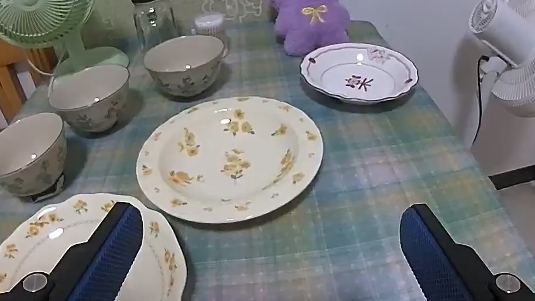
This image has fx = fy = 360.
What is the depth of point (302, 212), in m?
0.355
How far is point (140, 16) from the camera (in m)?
0.597
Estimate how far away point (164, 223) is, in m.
0.309
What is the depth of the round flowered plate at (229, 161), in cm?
39.1
